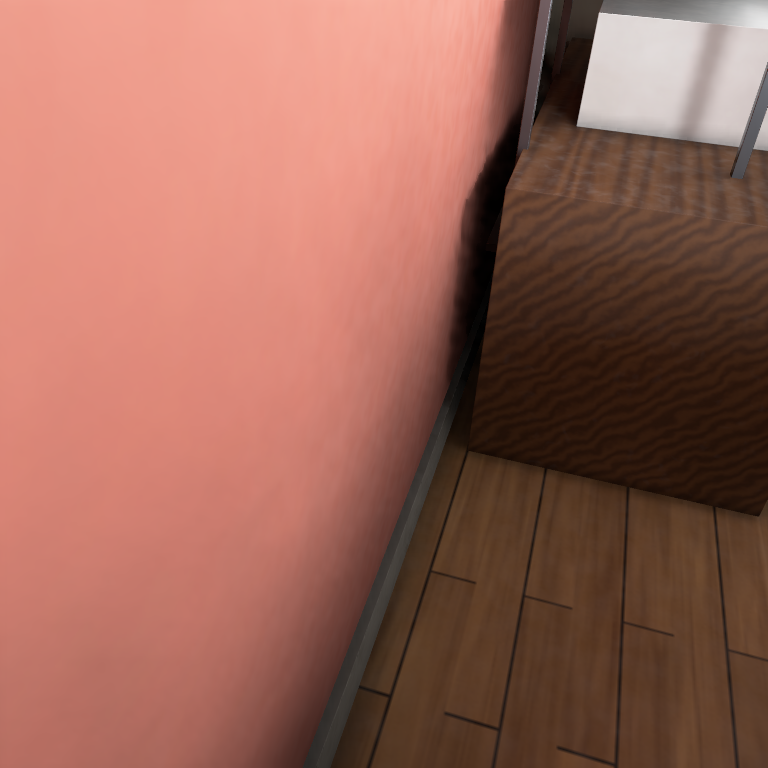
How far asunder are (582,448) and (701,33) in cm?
95.3

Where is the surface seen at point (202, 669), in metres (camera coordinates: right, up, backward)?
(-0.154, -0.243, -0.617)

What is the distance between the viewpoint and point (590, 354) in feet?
5.21

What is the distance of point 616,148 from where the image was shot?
1639 millimetres

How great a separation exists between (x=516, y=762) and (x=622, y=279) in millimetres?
922

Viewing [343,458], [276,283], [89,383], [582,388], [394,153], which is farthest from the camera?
[582,388]

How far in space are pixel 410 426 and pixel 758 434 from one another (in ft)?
2.57

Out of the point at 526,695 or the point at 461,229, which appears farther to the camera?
the point at 461,229

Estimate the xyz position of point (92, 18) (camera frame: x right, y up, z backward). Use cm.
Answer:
(-13.1, 16.4, -32.6)

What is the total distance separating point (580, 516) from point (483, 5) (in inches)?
42.99

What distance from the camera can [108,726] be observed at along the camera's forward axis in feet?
1.56

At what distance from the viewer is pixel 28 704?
1.265 ft

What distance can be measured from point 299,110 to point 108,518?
342 millimetres

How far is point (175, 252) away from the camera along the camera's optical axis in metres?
0.43

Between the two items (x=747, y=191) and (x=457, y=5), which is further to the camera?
(x=747, y=191)

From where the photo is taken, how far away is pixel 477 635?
142.2cm

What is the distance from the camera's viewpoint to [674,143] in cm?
168.3

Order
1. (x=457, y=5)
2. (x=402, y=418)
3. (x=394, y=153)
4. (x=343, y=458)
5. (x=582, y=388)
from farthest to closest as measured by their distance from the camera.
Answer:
(x=582, y=388)
(x=402, y=418)
(x=457, y=5)
(x=343, y=458)
(x=394, y=153)

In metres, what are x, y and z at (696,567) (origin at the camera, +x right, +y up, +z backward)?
(0.680, -0.399, -1.578)

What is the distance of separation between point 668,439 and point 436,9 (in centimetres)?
111.0

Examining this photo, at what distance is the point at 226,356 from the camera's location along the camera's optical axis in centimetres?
53.5

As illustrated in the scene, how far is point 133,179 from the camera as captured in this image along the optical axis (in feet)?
1.25

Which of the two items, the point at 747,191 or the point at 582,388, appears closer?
the point at 747,191
